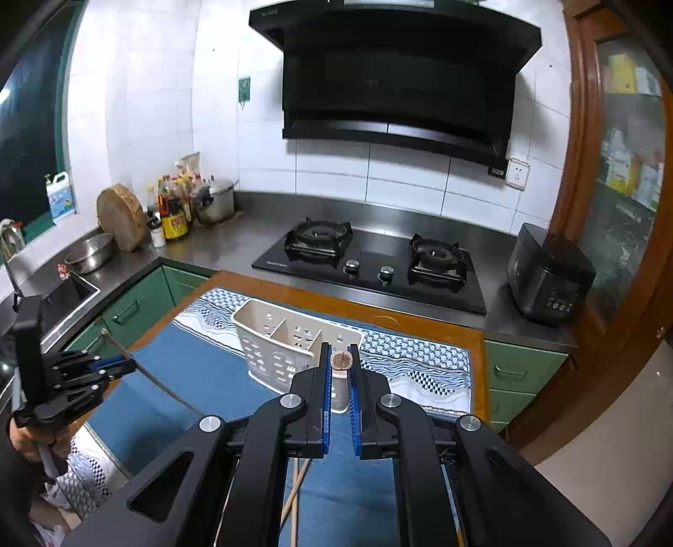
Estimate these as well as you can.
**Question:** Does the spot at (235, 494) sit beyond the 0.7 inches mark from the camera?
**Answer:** Yes.

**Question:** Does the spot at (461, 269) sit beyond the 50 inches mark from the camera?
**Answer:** No.

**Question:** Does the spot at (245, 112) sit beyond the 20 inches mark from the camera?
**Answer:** Yes.

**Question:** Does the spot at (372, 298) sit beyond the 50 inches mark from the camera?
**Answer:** No.

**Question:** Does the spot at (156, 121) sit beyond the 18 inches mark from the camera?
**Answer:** Yes.

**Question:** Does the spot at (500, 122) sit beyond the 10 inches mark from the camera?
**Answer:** Yes.

